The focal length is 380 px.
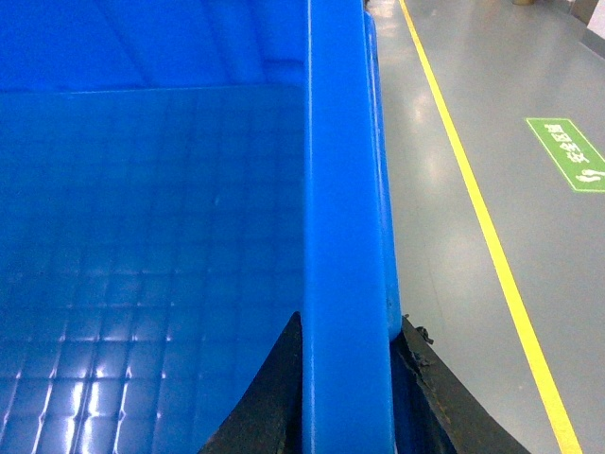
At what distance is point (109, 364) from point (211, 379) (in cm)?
6.3

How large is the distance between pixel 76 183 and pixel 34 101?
3.45 inches

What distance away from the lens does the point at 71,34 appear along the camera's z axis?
24.6 centimetres

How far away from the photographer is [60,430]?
0.692 feet

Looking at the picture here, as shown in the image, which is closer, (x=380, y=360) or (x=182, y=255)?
(x=380, y=360)

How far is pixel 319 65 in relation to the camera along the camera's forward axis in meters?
0.090

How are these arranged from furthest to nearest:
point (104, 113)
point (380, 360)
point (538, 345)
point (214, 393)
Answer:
point (538, 345) → point (104, 113) → point (214, 393) → point (380, 360)

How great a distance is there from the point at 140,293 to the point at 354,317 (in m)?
0.204

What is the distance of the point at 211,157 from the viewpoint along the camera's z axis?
27.1 cm

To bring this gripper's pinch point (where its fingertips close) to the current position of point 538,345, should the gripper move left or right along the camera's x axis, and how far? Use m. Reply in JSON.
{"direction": "right", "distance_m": 0.709}

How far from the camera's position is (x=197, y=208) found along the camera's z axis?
0.258 meters

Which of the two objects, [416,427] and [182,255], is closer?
[416,427]

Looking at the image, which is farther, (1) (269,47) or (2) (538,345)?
(2) (538,345)

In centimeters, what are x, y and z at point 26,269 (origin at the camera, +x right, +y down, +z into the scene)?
(-18.6, 2.2, 24.8)

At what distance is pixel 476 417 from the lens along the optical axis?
0.064m

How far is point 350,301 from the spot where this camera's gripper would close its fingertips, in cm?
3.1

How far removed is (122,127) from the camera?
28.4 centimetres

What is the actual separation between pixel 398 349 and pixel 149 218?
22.2 cm

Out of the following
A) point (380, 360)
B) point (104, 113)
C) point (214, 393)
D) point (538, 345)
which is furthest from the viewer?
point (538, 345)

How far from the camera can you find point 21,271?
0.248 m

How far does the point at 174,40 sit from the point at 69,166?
119 millimetres

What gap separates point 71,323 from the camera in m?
0.234

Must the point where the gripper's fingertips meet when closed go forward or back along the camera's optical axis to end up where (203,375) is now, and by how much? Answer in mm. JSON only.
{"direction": "forward", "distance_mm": 116}

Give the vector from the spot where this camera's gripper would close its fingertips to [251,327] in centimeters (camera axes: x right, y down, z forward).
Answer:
(-4.3, 3.2, 12.4)

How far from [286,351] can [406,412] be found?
2.8cm

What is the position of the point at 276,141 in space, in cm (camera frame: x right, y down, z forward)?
(-2.4, -6.7, 27.2)

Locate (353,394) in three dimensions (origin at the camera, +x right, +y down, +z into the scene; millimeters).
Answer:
(8, 28, 67)
